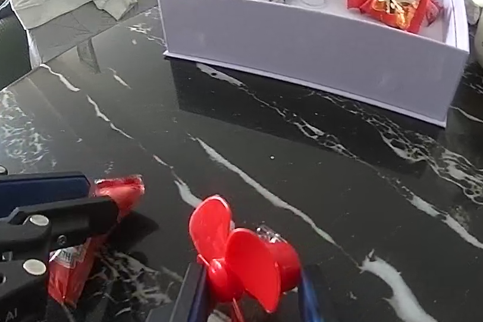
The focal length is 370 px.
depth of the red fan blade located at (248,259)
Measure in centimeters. 10.1 centimeters
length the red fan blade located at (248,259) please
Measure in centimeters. 2.2 centimeters
